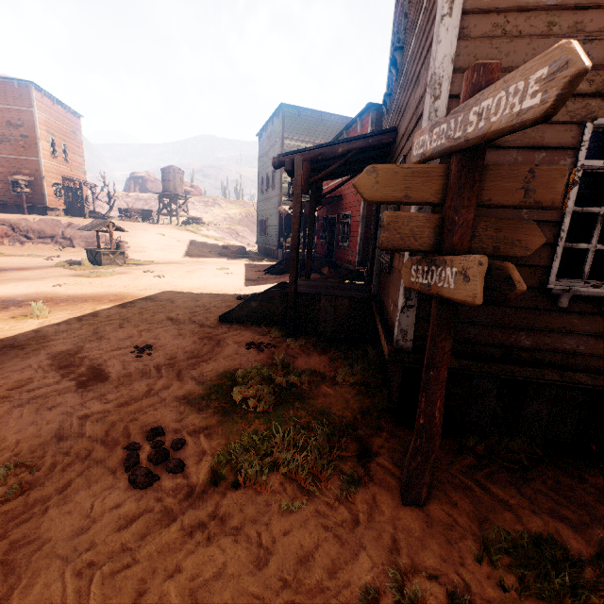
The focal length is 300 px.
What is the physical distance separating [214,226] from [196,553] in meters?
41.0

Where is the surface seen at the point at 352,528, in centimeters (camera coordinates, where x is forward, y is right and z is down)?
(232, 39, 174)

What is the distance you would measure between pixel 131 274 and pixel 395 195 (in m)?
13.8

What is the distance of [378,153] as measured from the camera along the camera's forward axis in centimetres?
665

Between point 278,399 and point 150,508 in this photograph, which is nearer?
point 150,508

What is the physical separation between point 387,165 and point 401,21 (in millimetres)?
6606

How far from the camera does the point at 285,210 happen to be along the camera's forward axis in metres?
21.8

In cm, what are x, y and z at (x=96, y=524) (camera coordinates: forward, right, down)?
(231, -157, 170)

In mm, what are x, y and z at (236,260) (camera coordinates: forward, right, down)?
(22156, -4812, -3012)

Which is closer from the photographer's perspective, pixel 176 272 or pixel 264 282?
pixel 264 282

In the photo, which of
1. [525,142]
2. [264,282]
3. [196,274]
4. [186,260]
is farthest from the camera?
[186,260]

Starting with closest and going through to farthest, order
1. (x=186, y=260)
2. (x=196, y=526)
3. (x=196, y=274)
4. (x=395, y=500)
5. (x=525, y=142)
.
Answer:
(x=196, y=526)
(x=395, y=500)
(x=525, y=142)
(x=196, y=274)
(x=186, y=260)

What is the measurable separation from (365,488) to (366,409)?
4.30ft

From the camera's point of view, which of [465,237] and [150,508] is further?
[150,508]

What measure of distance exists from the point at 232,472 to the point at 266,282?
1039cm

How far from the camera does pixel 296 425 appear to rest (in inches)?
140

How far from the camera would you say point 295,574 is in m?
1.96

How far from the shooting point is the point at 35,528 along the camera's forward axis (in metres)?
2.29

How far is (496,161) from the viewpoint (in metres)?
2.85

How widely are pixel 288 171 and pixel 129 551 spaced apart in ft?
19.2

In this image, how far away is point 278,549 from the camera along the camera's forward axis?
2121 millimetres

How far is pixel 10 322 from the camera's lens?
21.6 ft

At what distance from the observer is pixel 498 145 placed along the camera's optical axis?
281 cm
